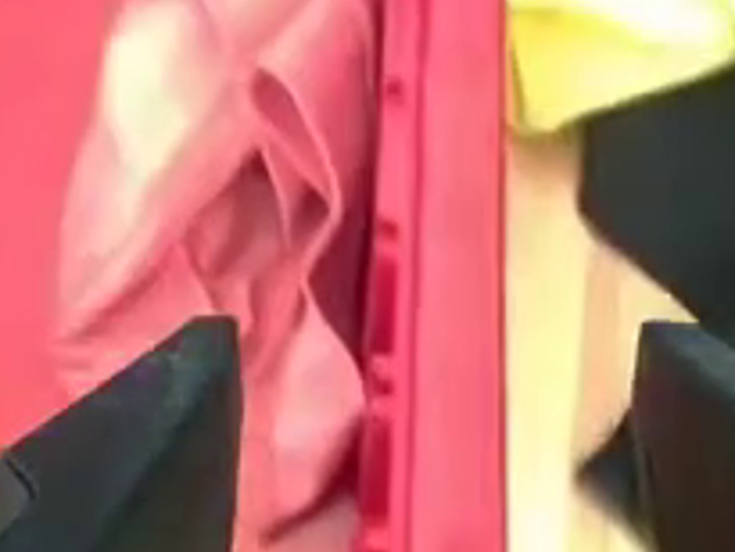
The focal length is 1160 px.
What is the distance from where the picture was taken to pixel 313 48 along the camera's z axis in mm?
344

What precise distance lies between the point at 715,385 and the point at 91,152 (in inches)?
13.08

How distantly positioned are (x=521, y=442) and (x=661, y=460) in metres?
0.312

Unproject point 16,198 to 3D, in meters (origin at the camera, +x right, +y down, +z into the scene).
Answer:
(-0.139, -0.031, 0.451)

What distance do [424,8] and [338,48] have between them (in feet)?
0.351

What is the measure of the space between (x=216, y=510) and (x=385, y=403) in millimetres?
127

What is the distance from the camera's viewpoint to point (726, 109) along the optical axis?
41.0cm

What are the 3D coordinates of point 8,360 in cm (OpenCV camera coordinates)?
(-13.3, 3.1, 43.0)

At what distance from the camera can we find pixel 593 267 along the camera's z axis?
1.400ft

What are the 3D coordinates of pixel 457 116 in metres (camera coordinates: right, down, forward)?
(0.018, -0.032, 0.232)

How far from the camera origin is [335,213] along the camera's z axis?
0.346 metres

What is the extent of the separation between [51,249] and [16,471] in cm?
38.4

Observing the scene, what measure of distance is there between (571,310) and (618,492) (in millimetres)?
65

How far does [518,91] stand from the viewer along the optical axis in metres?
0.425

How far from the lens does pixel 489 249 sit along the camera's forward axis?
221 millimetres

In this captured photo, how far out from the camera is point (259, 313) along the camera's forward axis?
15.71 inches

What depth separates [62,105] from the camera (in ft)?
1.521

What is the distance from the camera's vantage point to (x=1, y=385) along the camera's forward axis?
1.400 ft
